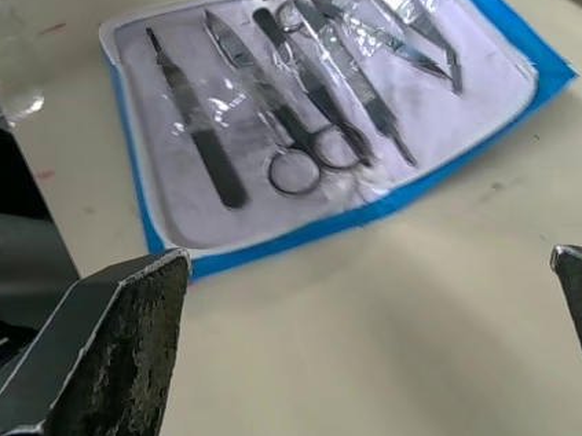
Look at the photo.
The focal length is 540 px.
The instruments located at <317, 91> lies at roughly 0.253 meters from the camera.
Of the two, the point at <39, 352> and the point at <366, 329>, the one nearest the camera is the point at <39, 352>.
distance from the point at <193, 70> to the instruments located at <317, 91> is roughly 0.067 meters
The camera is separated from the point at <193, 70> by 0.277 meters.
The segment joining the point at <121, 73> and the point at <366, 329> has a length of 0.180 meters.
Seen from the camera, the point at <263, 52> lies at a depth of 0.274 meters.
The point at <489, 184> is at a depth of 0.214 meters.
